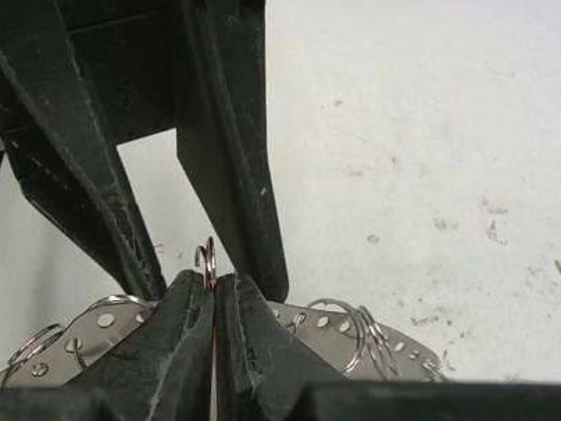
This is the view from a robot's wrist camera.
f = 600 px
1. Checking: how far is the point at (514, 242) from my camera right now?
Close to 38.2 centimetres.
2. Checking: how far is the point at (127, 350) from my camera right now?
Close to 9.1 centimetres.
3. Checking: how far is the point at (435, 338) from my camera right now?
Close to 32.9 centimetres.
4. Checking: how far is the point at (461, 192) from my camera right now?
Close to 41.0 centimetres.
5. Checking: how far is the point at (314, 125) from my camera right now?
Close to 44.9 centimetres.
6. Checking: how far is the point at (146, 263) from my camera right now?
Close to 15.2 centimetres.
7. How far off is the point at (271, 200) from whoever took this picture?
Approximately 16.5 centimetres.
